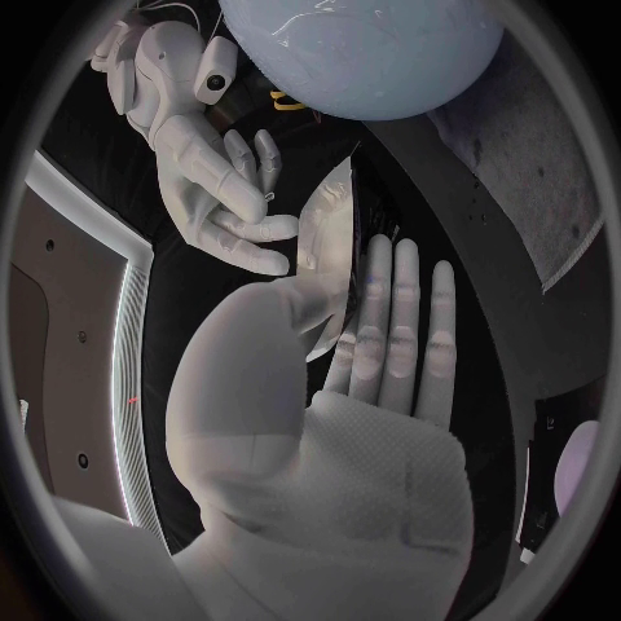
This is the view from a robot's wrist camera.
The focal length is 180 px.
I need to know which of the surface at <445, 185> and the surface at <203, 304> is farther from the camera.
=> the surface at <203, 304>
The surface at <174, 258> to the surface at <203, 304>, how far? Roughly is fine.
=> 510 millimeters
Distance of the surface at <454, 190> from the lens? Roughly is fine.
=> 165 millimeters
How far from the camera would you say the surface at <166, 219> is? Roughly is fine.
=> 996 millimeters
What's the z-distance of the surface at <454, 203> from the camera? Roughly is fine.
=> 173 millimeters
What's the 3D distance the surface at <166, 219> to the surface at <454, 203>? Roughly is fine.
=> 1601 millimeters
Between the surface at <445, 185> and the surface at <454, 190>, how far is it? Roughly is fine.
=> 17 millimeters
